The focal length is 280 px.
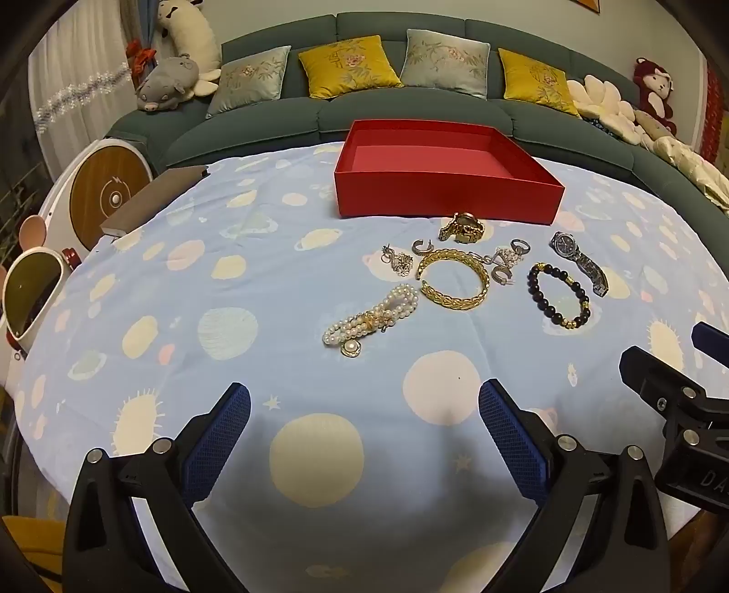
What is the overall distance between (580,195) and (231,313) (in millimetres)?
488

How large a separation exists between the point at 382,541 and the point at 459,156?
474 millimetres

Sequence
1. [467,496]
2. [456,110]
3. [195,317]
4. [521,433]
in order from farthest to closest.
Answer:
[456,110] → [195,317] → [467,496] → [521,433]

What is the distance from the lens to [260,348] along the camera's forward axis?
7.13 inches

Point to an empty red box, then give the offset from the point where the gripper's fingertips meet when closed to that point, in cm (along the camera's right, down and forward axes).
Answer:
[449,192], offset (8.0, -14.4, 11.6)

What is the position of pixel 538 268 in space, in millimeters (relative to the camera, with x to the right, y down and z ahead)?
(150, -33, 211)

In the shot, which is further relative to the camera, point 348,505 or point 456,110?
point 456,110

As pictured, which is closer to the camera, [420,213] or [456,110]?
[420,213]

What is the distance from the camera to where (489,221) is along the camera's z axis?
0.27 meters

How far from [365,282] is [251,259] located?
112 mm

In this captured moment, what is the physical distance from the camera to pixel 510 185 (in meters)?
0.23

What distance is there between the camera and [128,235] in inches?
12.20

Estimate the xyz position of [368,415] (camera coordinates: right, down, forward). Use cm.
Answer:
(0.1, 6.0, 14.9)

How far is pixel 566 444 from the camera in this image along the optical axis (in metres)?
0.06

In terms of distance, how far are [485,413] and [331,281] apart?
0.494 feet

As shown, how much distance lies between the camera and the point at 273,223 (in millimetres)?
280

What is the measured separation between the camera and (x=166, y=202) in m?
0.36

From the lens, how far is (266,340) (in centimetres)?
18.5

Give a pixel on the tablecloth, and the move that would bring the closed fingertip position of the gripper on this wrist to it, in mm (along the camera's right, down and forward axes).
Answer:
[319, 319], offset (-32, -26, 64)
